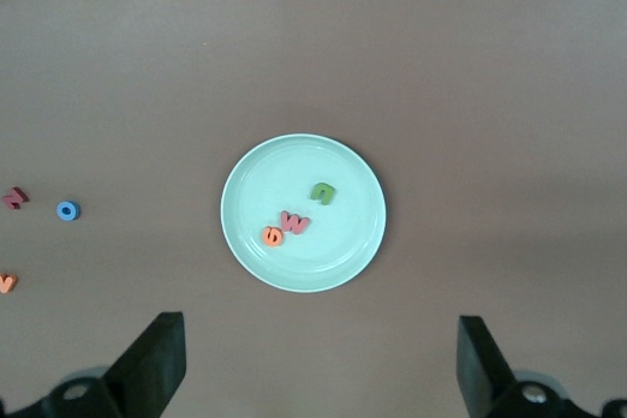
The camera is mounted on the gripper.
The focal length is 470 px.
Not the length, the width: how wide is the blue plate located at (274,178)? A rough figure will do.
Answer: around 20 cm
Report the depth value at the blue plate located at (274,178). A rough figure will do.
Answer: around 57 cm
